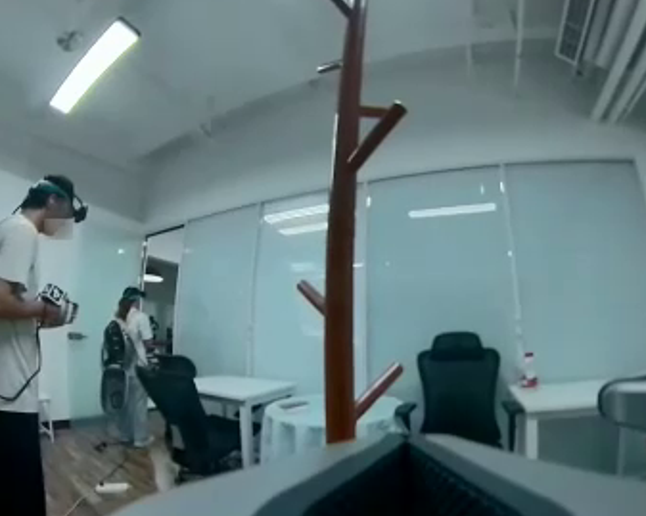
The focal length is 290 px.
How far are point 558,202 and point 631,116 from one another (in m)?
1.240

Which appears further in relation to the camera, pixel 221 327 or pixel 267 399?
pixel 221 327

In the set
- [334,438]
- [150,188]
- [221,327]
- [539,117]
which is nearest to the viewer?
[334,438]

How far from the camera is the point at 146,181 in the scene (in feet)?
13.035

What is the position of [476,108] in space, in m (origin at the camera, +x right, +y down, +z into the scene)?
(1.255, -1.354, 2.179)

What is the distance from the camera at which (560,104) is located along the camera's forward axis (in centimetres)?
184.5

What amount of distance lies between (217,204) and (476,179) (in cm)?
260.9

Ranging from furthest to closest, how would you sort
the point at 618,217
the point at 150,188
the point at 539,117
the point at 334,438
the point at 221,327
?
the point at 150,188
the point at 221,327
the point at 539,117
the point at 618,217
the point at 334,438

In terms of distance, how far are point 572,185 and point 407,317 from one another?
64.98 inches

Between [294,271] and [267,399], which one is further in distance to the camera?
[294,271]

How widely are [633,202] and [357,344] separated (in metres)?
2.446

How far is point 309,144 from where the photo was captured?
9.349 feet

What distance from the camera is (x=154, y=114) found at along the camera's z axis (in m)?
3.086

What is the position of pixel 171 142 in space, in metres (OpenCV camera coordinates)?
(-2.002, -1.502, 3.693)

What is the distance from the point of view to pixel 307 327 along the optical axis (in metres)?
2.323

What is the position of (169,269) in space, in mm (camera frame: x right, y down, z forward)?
(-2119, 121, 3968)

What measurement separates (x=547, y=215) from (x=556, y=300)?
2.099 feet

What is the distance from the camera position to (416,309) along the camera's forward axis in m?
1.962

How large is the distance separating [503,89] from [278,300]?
8.986ft

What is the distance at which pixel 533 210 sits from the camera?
69.47 inches

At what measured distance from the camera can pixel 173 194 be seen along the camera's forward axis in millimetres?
3705

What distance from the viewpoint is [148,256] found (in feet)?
12.858

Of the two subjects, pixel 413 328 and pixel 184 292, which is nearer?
pixel 413 328
